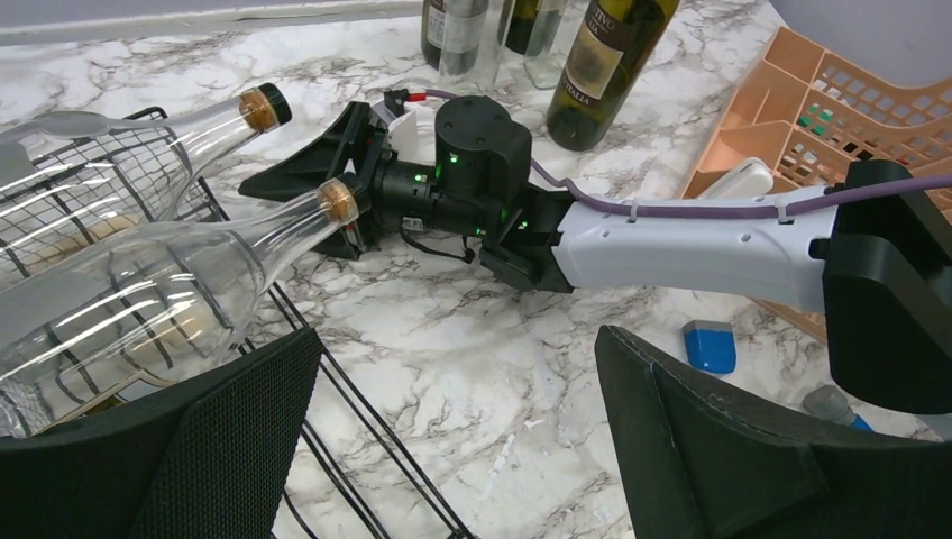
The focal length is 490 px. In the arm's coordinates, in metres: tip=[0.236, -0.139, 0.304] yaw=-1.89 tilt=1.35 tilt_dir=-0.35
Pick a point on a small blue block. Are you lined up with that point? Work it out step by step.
Small blue block: pixel (708, 336)
Going straight down, the gripper lands at: (414, 457)
Gap right in the image ~ 0.280 m
Gap up in the image ~ 0.114 m
Image right, in the arm's axes = (cos(yaw), sin(yaw)) = (cos(-1.89), sin(-1.89)) = (-0.314, -0.949)
Image up, in the arm's axes = (-sin(yaw), cos(yaw)) = (0.949, -0.314)
Move = gap right * image right + gap up * image up = 0.280 * (-0.314, -0.949) + 0.114 * (0.949, -0.314) = (0.020, -0.302) m
Goal = tip + move = (0.236, -0.139) + (0.020, -0.302) = (0.256, -0.441) m
Distance to move = sqrt(0.020**2 + (-0.302)**2) = 0.303 m
Lined up (within 0.02 m)? 0.303 >= 0.02, so no
